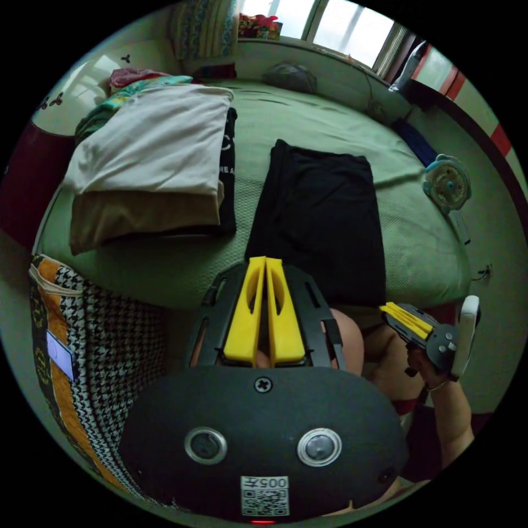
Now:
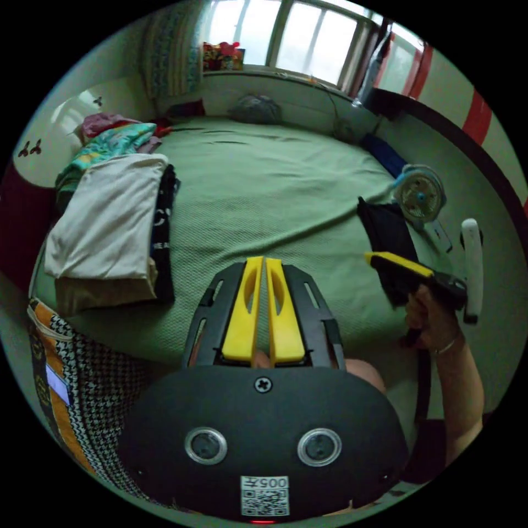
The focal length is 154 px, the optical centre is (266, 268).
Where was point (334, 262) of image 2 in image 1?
[386, 220]
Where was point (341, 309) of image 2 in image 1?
[394, 263]
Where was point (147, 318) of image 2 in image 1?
[197, 254]
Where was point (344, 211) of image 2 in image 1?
[387, 178]
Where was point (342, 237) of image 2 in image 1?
[390, 201]
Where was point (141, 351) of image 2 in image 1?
[180, 298]
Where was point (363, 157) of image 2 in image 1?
[395, 138]
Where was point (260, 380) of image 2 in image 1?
on the gripper
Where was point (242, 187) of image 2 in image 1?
[298, 138]
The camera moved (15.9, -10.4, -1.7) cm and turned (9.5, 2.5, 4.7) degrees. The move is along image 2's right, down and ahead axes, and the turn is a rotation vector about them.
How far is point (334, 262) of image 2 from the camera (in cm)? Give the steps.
In image 1: (386, 220)
Lens distortion: too large to triangulate
Depth by eye ~ 48.7 cm
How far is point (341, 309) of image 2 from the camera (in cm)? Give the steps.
In image 1: (394, 263)
Lens distortion: too large to triangulate
Depth by eye ~ 41.9 cm
